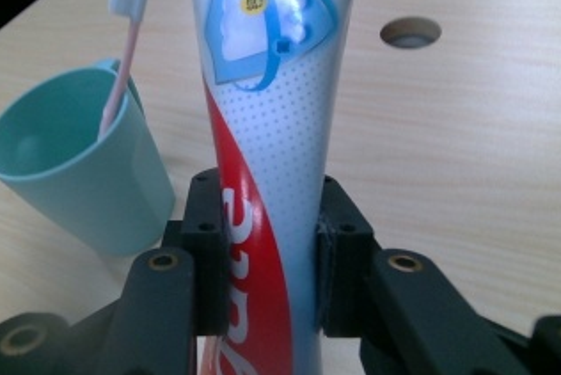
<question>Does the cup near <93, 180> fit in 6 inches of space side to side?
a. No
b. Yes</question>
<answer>b.</answer>
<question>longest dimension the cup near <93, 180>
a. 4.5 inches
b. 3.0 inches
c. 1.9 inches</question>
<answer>a.</answer>
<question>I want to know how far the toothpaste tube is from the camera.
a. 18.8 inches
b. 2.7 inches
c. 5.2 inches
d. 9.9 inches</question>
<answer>b.</answer>
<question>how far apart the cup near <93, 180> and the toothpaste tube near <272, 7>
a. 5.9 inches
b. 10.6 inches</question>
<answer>a.</answer>
